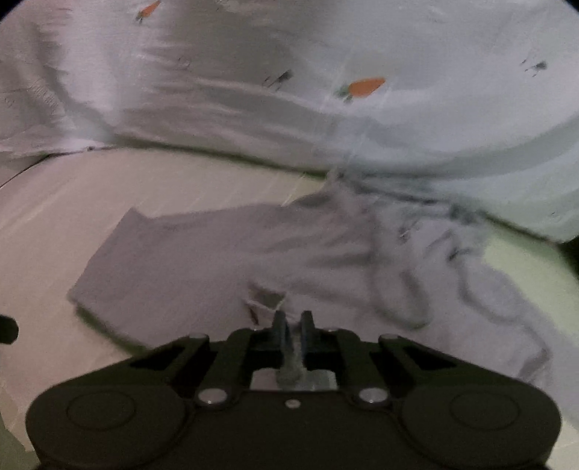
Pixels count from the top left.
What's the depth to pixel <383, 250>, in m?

0.283

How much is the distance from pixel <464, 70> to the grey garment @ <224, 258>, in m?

0.382

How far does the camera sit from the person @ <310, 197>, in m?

No person visible.

